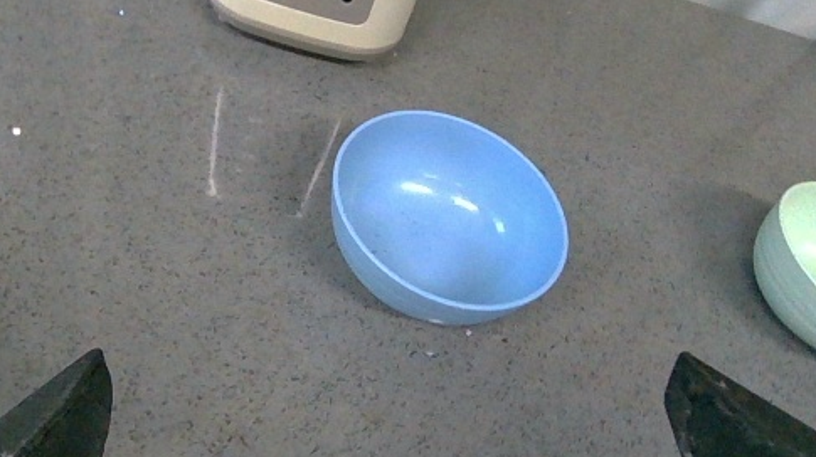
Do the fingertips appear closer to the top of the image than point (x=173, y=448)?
Yes
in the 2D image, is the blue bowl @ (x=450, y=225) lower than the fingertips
No
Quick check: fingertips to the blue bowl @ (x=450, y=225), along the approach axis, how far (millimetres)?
290 millimetres
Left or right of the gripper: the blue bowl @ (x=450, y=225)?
Right
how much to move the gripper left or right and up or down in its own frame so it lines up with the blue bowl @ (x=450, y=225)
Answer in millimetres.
72 millimetres right, 136 millimetres down
